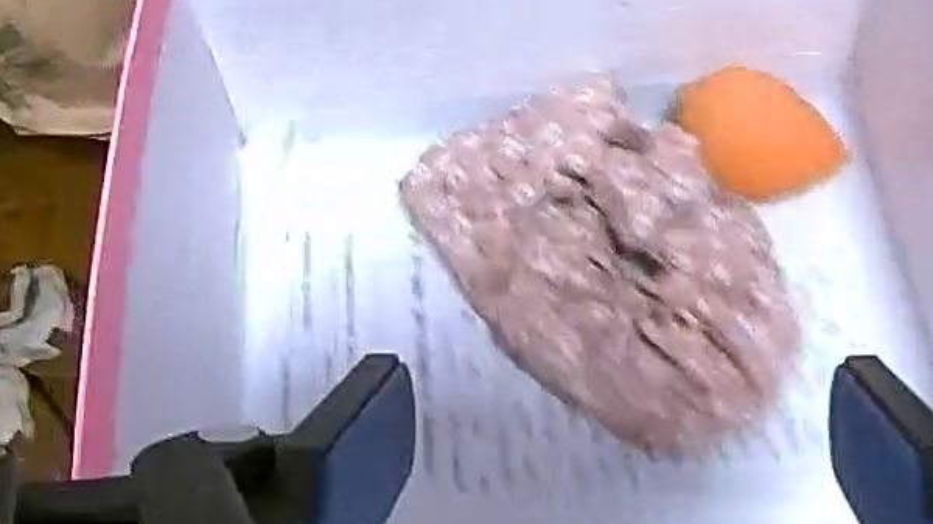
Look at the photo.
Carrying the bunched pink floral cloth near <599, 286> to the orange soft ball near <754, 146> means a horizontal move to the right in the frame.
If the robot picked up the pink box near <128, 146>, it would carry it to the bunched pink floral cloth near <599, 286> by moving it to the right in the frame.
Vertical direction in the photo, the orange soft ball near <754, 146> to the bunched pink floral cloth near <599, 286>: down.
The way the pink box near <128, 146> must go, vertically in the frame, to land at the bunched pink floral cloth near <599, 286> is down.
